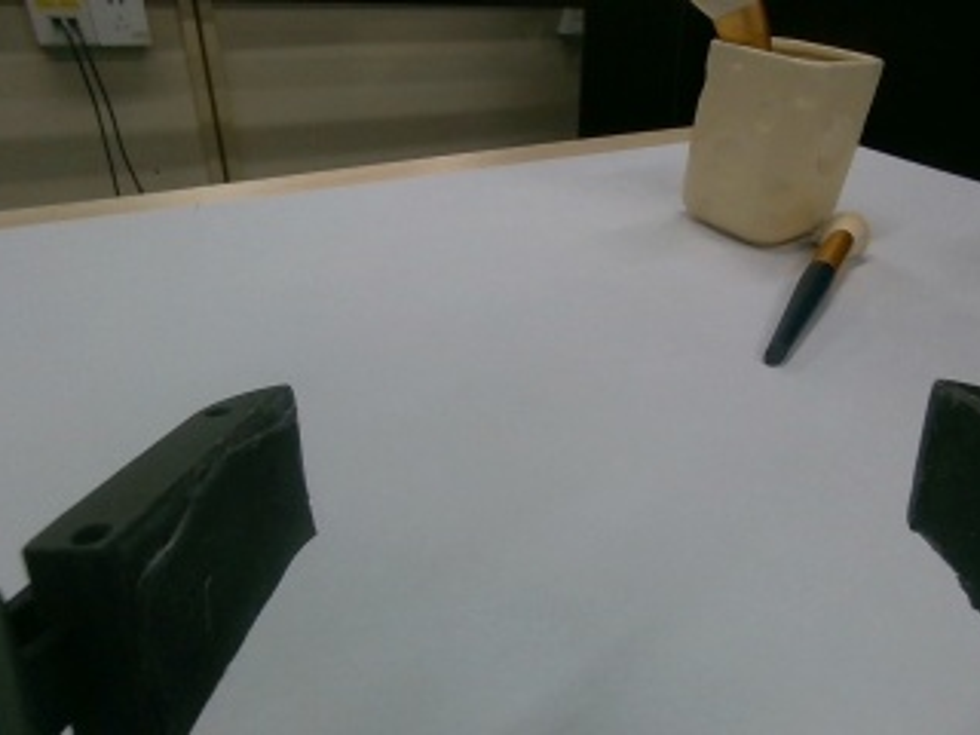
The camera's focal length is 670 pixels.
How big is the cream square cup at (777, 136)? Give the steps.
Actual size ≈ 13.8 cm
Edge pixels: (754, 244), (799, 40)
Size in the image = √((799 - 754)² + (244 - 40)²) = 209 px
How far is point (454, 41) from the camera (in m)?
1.55
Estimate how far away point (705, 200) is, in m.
0.43
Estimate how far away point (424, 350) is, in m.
0.29
